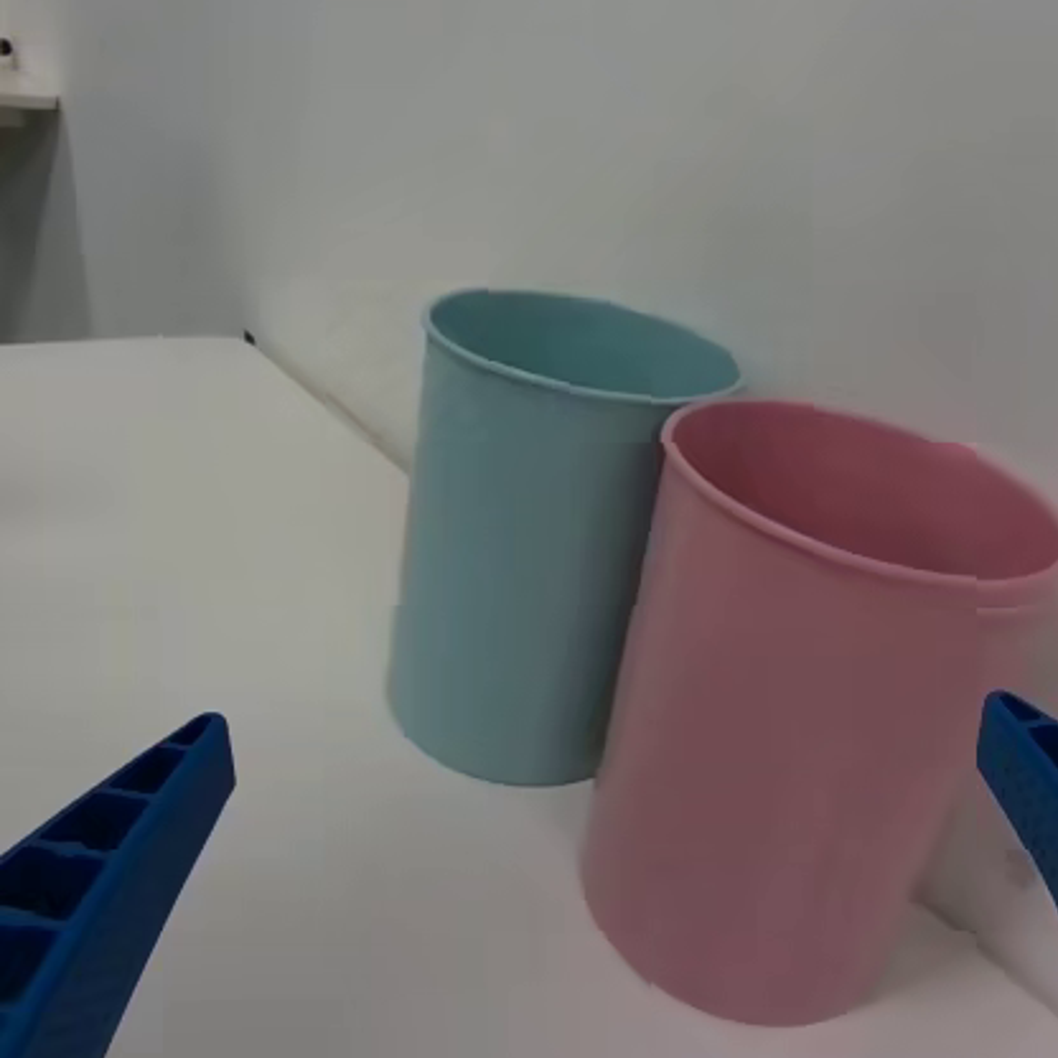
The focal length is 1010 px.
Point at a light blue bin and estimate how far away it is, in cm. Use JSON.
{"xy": [535, 456], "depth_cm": 44.4}
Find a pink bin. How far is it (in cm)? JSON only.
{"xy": [812, 654], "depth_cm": 34.5}
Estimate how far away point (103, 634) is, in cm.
55.9
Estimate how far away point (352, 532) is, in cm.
72.3
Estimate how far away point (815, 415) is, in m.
0.471
